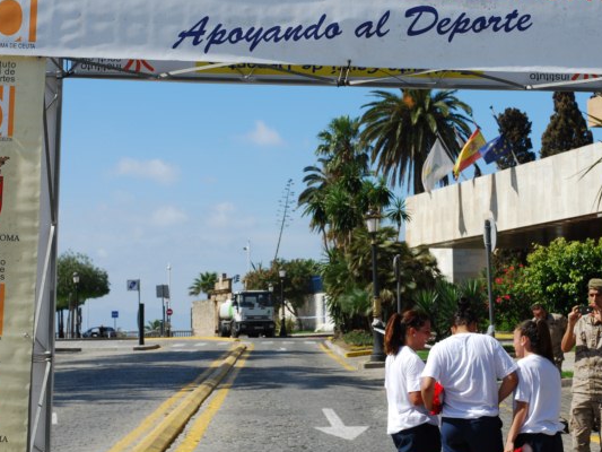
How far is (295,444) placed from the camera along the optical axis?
13184 mm

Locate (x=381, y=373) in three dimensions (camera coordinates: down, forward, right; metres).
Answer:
(3.75, 26.15, 2.04)

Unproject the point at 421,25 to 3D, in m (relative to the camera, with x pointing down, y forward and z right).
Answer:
(-1.54, 7.86, 0.93)

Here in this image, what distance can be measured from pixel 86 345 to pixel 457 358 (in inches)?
1797

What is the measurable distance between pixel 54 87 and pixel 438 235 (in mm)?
35394

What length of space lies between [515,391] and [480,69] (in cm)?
246

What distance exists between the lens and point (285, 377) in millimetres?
24666

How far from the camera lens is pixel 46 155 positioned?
25.6 ft

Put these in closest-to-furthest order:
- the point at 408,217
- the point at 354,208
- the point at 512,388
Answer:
the point at 512,388, the point at 408,217, the point at 354,208

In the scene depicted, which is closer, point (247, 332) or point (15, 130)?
point (15, 130)

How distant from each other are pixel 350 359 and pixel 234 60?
85.4 feet

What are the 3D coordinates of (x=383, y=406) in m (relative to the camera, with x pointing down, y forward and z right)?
(3.18, 18.13, 1.46)

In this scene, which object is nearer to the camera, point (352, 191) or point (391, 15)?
point (391, 15)

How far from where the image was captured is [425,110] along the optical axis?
175 ft

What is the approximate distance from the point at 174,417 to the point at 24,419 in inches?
327

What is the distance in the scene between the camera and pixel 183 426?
1505 cm

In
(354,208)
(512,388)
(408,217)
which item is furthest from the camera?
(354,208)

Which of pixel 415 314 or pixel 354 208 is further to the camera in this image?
pixel 354 208

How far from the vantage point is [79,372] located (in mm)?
27742

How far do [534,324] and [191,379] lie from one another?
17541mm

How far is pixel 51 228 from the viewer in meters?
7.85

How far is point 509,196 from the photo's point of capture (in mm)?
35455

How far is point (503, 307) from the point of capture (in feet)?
101
